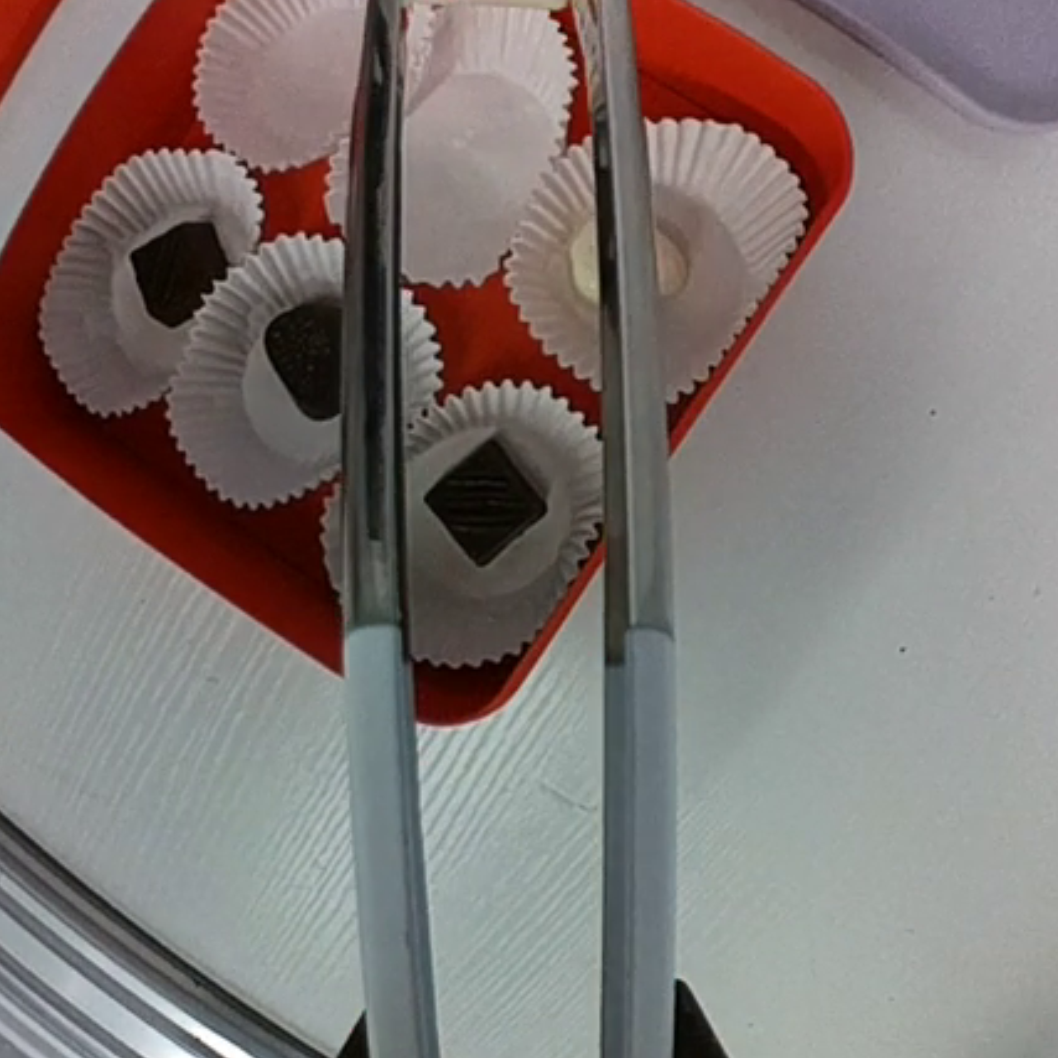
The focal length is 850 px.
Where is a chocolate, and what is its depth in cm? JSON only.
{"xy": [484, 499], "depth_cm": 23.8}
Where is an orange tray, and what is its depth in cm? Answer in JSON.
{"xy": [258, 556], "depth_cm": 23.4}
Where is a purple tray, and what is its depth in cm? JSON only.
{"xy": [1019, 60], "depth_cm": 20.7}
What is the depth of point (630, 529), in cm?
6.4
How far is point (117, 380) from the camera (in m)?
0.24
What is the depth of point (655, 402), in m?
0.07
